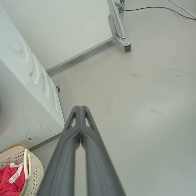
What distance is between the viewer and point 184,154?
0.430 meters

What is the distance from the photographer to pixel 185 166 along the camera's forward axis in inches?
16.11

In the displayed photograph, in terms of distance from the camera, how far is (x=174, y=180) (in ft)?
1.300

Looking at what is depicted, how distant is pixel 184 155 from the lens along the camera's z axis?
42.8cm

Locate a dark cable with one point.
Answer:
(154, 7)

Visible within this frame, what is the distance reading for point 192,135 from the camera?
1.512 feet

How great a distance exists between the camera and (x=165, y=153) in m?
0.447

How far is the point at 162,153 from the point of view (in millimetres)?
451

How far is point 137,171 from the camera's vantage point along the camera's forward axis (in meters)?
0.431
